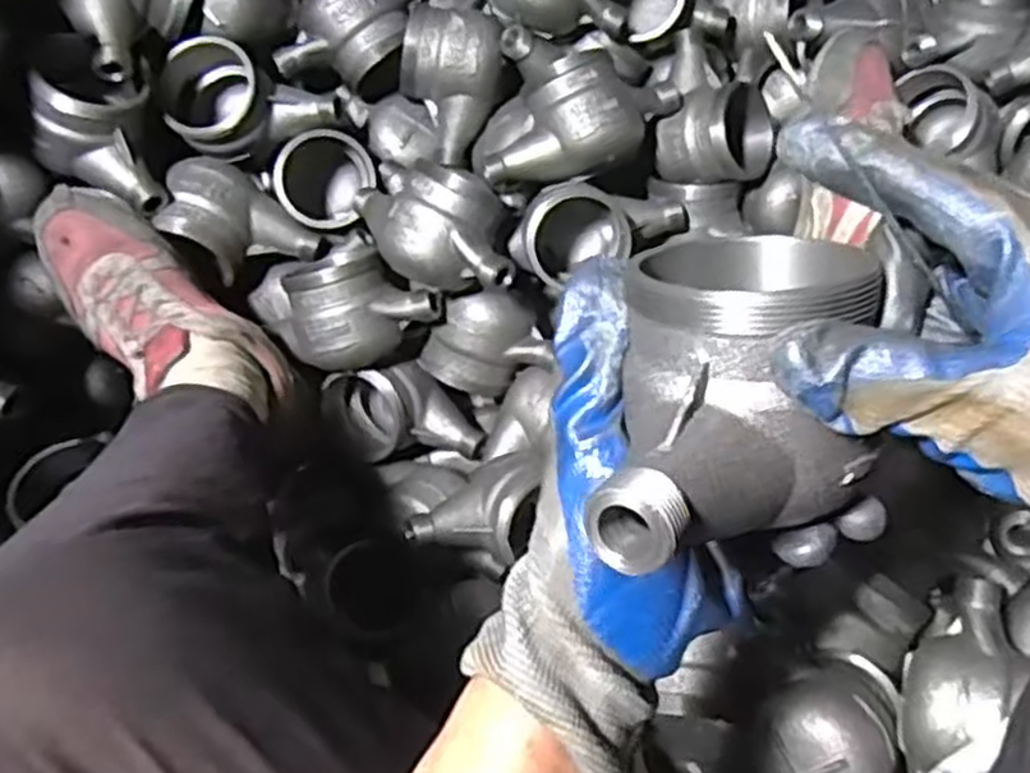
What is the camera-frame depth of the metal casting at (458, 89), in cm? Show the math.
Opposite edges: (454, 8), (454, 167)
Physical span across the line of sight ≈ 13.6 cm
Span in the image = 167 - 8 = 159 px
Focal length ≈ 910 px
Depth = focal length × physical span / span in the image = 910 × 13.6 / 159 = 77.8 cm
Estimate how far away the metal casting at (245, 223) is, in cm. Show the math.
Opposite edges: (187, 158), (308, 258)
Physical span across the line of sight ≈ 12.5 cm
Span in the image = √((308 - 187)² + (258 - 158)²) = 157 px
Depth = focal length × physical span / span in the image = 910 × 12.5 / 157 = 72.5 cm
